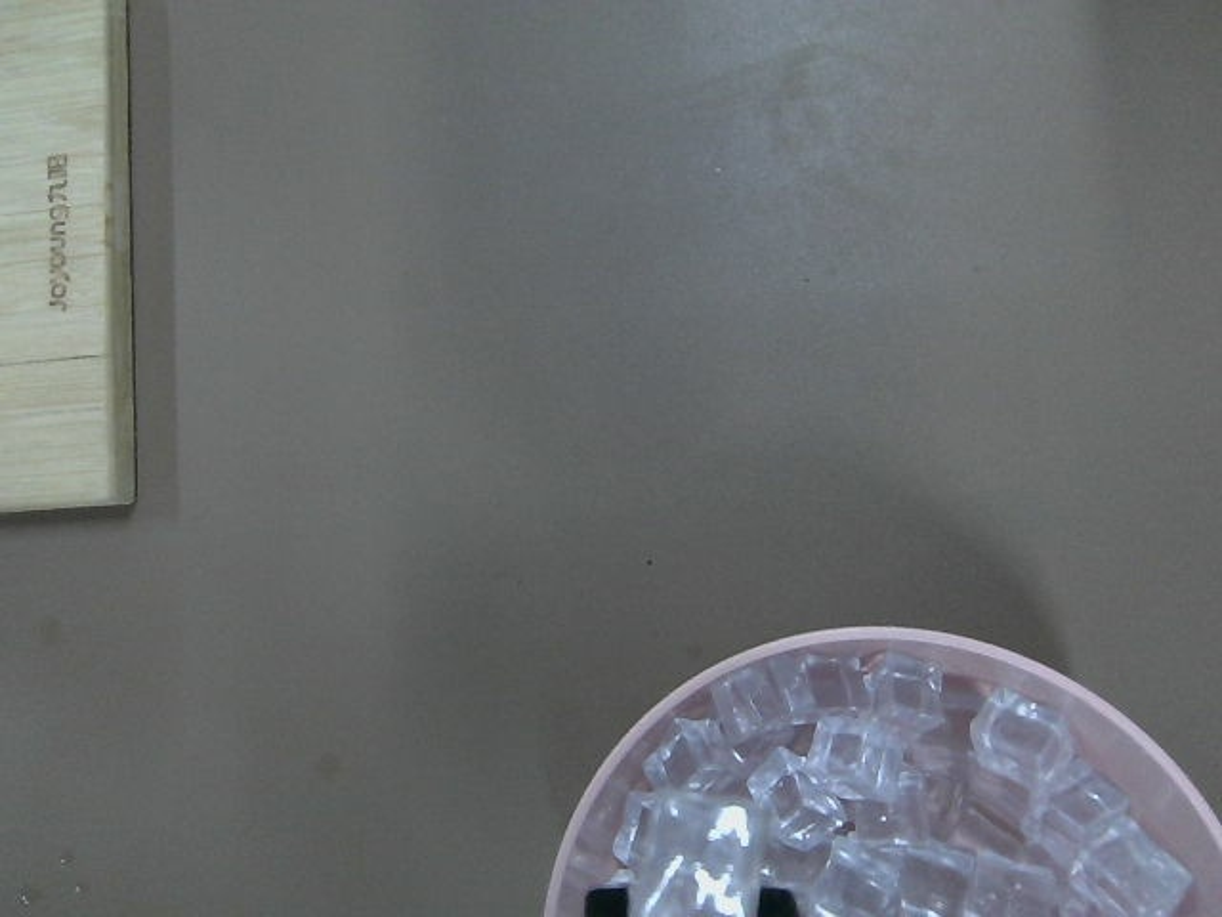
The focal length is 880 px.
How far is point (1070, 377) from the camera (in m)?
0.342
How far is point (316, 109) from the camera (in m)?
0.394
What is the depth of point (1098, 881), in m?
0.273
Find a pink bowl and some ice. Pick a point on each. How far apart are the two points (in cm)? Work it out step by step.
Pink bowl: at (1169, 807), depth ≈ 25.0 cm
Ice: at (701, 851), depth ≈ 17.0 cm
Difference across the image ≈ 14.3 cm
Depth difference = 25.0 - 17.0 = 8.0 cm
Distance = sqrt(difference across the image^2 + depth difference^2) = sqrt(14.3^2 + 8.0^2) = 16.4 cm
